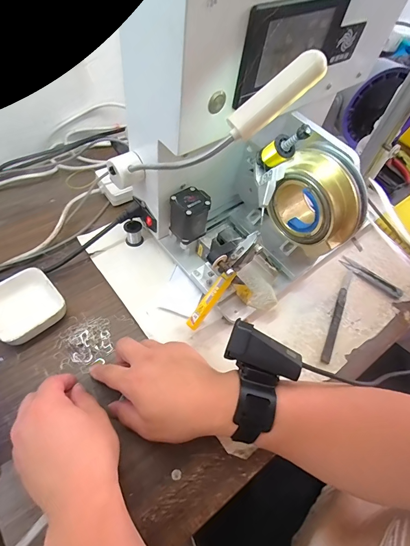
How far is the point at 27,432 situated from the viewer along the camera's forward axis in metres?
0.274

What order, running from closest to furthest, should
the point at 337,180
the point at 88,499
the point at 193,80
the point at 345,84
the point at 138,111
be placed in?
1. the point at 88,499
2. the point at 193,80
3. the point at 337,180
4. the point at 138,111
5. the point at 345,84

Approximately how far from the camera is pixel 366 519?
1.150 ft

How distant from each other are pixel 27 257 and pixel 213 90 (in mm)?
338

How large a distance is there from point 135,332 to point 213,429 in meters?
0.171

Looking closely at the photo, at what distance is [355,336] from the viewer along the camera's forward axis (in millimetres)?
458

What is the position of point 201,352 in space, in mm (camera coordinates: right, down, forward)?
(-5, 104, 419)

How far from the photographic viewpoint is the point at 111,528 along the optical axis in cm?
24.3

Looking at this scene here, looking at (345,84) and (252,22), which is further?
(345,84)

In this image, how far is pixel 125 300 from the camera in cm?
44.0

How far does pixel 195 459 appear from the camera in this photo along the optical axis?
352mm

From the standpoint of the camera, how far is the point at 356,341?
0.452m

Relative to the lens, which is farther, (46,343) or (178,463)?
(46,343)

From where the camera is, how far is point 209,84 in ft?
0.978

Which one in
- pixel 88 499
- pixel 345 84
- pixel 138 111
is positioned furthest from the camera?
pixel 345 84

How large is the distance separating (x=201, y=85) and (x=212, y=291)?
21.3 cm

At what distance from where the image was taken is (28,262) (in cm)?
45.7

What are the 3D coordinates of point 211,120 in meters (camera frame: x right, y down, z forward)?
(0.007, -0.151, 0.317)

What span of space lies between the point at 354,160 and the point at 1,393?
0.469 meters

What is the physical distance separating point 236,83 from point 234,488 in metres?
0.411

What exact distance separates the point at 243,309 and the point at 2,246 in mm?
364

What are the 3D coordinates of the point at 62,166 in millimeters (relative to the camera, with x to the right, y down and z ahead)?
(-252, -189, 568)

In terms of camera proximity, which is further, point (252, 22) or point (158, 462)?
point (158, 462)
